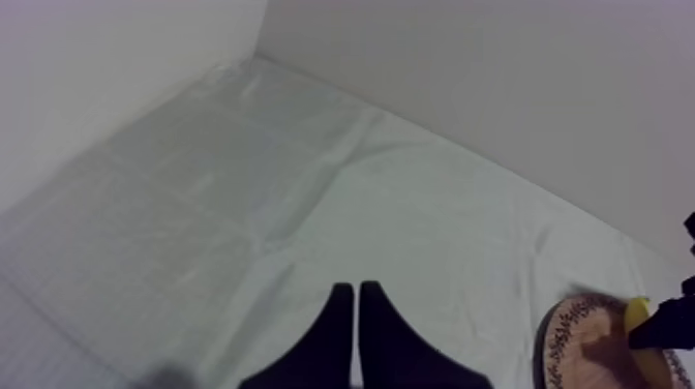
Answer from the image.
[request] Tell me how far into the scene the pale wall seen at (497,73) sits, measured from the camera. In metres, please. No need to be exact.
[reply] 0.58 metres
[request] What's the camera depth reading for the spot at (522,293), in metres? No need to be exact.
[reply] 0.42 metres
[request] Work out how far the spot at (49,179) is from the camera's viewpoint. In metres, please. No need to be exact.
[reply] 0.35 metres
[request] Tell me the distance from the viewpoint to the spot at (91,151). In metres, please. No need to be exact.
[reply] 0.40 metres
